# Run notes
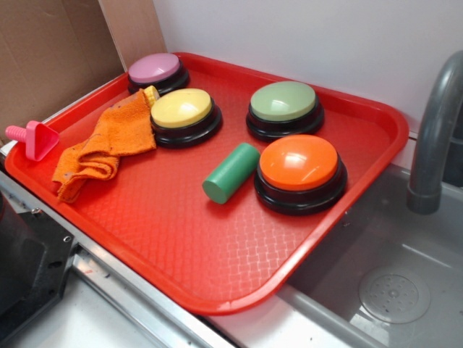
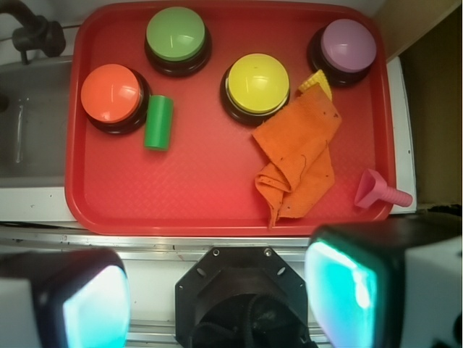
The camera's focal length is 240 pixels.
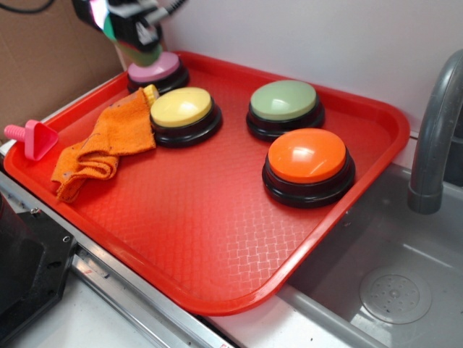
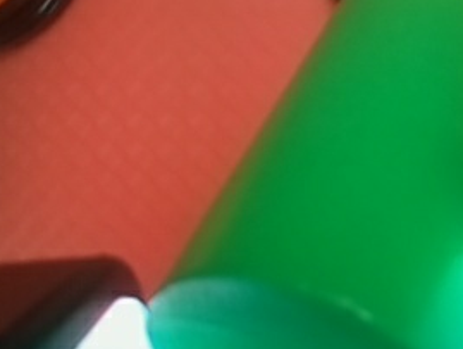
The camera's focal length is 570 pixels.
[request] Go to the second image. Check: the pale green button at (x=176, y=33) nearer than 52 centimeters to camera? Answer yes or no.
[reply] yes
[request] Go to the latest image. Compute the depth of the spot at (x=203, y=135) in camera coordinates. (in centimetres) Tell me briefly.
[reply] Depth: 21.6 centimeters.
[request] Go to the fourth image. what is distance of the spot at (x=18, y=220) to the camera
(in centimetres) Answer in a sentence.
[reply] The camera is 22.3 centimeters from the spot at (x=18, y=220).
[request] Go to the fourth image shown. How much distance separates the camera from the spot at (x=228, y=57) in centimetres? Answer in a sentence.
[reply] I'd estimate 21.1 centimeters.
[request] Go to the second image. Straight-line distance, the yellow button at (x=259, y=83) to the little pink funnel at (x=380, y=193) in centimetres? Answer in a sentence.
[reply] It's about 19.1 centimeters.
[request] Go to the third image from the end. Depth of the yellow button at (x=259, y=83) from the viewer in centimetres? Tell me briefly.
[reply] 26.6 centimeters.
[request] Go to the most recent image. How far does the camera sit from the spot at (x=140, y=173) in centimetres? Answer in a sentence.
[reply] I'd say 21.9 centimeters.
